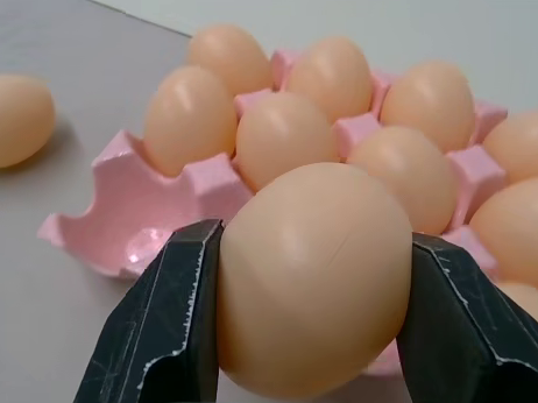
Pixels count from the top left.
Can you estimate how wide the egg at [314, 271] actually is?
3.5cm
Find the depth of the egg at [314, 271].
7.8cm
